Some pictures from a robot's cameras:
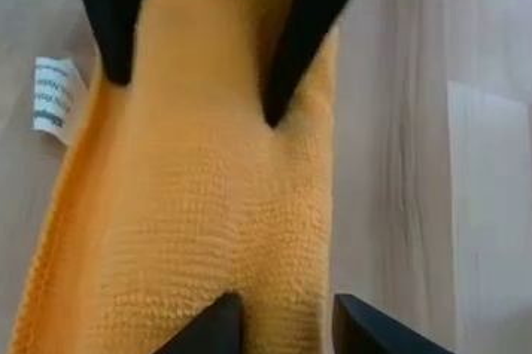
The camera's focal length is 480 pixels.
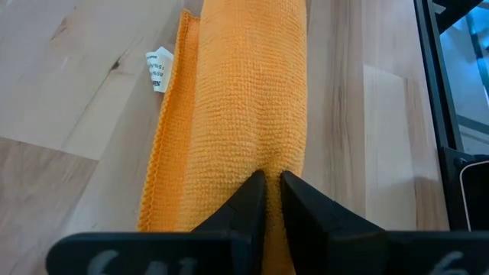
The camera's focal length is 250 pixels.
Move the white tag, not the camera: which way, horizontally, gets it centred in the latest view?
right
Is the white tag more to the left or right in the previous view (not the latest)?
left
